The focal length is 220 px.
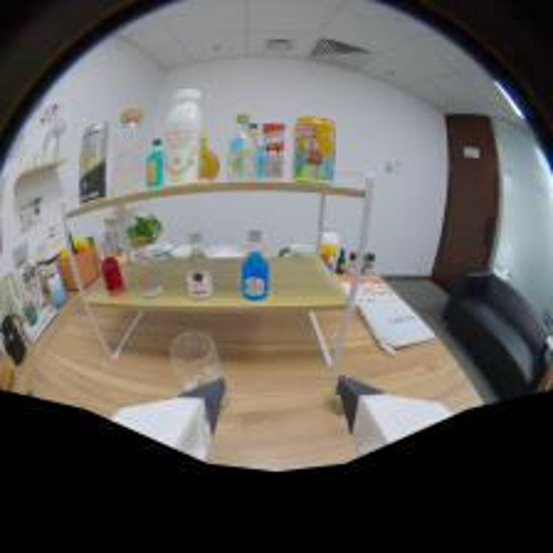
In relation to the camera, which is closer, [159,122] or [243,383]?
[243,383]

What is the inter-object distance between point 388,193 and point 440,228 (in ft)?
3.456

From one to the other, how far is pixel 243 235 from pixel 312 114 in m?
1.430

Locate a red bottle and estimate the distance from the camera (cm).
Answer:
[112,272], 28.9 cm

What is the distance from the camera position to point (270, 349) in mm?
444

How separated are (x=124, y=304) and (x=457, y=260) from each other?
308.6 cm

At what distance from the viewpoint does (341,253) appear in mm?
773

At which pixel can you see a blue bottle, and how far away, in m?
(255, 275), 0.303 m

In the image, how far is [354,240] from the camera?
7.352 ft

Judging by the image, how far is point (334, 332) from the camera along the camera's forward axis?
1.641 feet

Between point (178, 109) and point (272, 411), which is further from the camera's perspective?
point (272, 411)

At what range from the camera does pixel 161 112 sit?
55.54 inches

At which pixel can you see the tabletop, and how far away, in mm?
(272, 371), 389 mm

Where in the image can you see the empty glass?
(196,359)

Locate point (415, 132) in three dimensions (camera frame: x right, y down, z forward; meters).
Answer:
(1.668, -1.751, 1.678)

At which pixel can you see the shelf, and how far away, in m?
(223, 282), 0.369 m

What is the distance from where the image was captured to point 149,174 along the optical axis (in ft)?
1.030

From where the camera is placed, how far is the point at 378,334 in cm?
45.8

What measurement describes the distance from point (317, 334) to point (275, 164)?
5.803 feet

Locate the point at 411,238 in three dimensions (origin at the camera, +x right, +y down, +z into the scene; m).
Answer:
(1.671, -0.496, 2.278)

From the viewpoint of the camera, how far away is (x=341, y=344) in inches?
13.95

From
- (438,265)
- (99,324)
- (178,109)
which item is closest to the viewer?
(178,109)
